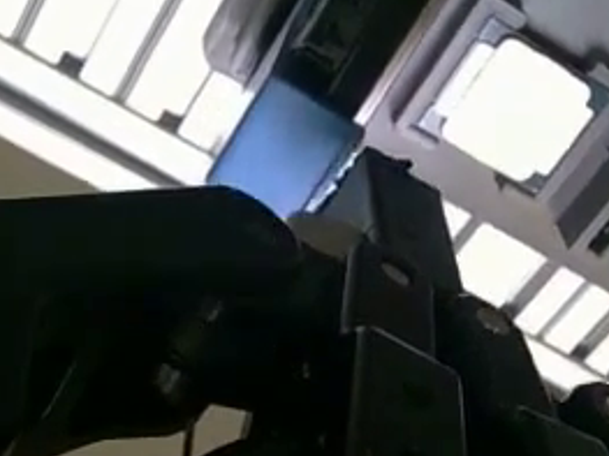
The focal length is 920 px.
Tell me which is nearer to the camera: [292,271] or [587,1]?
[292,271]

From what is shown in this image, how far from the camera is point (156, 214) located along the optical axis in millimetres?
108

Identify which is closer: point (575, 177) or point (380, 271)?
point (380, 271)

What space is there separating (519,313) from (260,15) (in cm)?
16.2

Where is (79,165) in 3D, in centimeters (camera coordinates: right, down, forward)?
(-8.4, -2.3, 34.8)

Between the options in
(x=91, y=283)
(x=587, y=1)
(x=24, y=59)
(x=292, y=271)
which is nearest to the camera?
(x=91, y=283)

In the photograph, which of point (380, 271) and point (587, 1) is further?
point (587, 1)

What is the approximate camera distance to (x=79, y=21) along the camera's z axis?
1.052ft

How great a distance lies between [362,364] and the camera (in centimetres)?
9.4

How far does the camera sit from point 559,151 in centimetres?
32.0

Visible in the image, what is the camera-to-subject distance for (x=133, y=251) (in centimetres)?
10.0

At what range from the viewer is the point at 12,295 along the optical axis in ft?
0.282

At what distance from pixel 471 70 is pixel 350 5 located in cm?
15.2

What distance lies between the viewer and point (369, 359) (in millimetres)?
95

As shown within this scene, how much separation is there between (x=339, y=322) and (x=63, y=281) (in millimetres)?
34

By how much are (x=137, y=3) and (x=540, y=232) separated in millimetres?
169

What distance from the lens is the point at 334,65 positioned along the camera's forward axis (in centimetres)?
16.6

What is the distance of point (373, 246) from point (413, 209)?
2.4 centimetres

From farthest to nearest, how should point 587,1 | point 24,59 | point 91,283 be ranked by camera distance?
point 24,59
point 587,1
point 91,283

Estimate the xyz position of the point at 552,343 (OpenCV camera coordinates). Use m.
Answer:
(0.104, 0.049, 0.381)

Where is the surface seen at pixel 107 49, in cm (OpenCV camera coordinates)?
(-6.8, -6.2, 32.5)

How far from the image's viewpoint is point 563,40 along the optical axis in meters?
0.311

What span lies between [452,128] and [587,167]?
5.5cm
